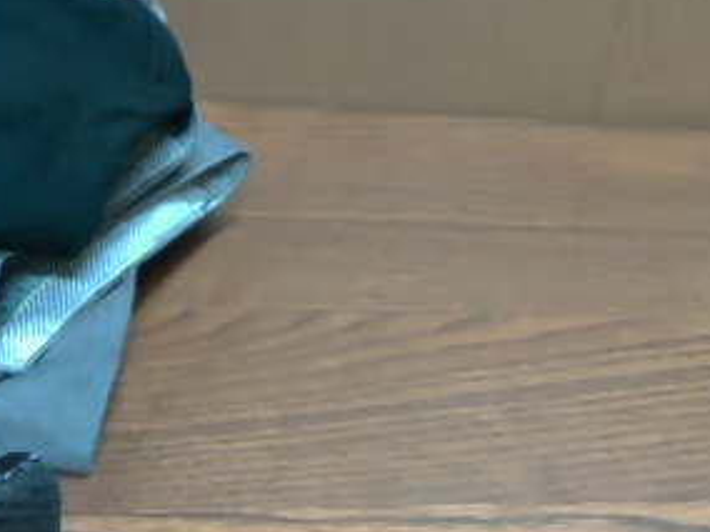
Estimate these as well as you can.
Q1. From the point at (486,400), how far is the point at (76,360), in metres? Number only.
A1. 0.168

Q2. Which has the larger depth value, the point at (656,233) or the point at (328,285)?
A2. point at (656,233)

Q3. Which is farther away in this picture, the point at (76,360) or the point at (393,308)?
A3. point at (393,308)

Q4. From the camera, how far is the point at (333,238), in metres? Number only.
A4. 0.462

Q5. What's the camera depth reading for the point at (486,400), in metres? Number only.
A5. 0.358

